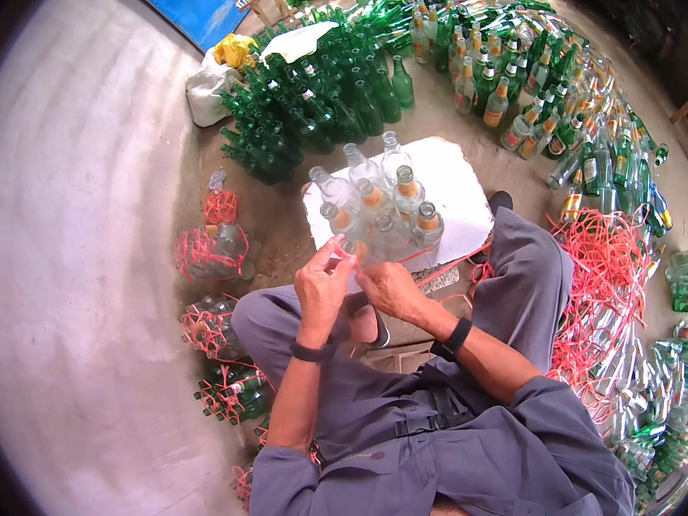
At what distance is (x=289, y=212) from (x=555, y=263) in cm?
87.2

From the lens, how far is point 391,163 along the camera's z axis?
494mm

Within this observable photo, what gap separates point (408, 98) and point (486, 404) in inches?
36.99

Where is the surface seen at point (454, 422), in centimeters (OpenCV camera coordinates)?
(15.9, 24.3, 31.0)

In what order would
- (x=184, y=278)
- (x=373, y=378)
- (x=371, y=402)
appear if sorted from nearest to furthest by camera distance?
(x=371, y=402) → (x=373, y=378) → (x=184, y=278)

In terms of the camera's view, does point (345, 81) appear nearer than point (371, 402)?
No

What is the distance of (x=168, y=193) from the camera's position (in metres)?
0.93

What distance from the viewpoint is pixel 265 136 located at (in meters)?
0.80

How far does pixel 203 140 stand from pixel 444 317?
4.564 ft

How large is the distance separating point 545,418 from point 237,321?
504 mm

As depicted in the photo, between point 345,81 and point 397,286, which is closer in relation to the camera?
point 397,286

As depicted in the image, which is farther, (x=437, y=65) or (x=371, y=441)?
(x=437, y=65)

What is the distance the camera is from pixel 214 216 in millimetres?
1073

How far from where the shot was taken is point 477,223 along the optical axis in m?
0.59

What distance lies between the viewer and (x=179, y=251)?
0.80 meters

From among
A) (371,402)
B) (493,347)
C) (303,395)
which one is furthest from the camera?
(371,402)

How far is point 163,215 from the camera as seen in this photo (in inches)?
34.81

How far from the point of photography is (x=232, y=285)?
0.98 m

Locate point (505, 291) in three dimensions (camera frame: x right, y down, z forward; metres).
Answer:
(0.249, 0.053, 0.352)

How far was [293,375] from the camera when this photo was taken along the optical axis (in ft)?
1.18

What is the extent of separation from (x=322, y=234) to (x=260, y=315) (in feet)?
1.03

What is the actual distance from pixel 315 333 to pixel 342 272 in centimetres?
9.9

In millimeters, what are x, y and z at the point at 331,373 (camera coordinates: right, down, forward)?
(-27, 221, 475)
